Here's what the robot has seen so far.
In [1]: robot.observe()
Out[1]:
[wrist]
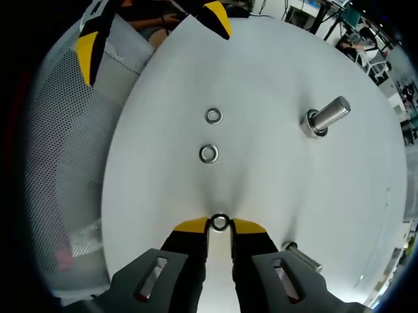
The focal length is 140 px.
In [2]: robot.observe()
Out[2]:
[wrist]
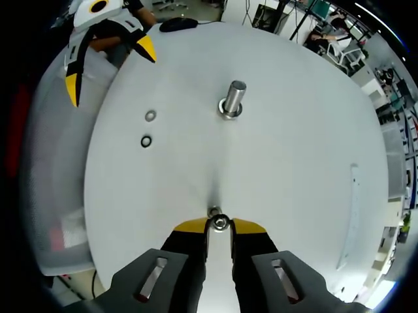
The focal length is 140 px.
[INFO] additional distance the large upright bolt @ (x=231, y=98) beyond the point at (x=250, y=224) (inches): 2.6
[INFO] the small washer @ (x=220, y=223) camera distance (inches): 4.7
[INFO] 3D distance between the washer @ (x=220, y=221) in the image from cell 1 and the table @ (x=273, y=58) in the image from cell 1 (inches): 9.5
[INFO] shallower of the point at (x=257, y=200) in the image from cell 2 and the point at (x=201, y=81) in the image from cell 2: point at (x=257, y=200) in the image from cell 2
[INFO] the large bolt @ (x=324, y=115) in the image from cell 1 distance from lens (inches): 4.1
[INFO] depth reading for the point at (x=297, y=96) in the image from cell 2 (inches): 9.2
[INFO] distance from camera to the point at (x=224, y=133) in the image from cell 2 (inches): 7.8
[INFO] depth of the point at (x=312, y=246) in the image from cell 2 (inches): 6.7
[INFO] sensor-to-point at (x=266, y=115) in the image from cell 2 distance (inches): 8.4
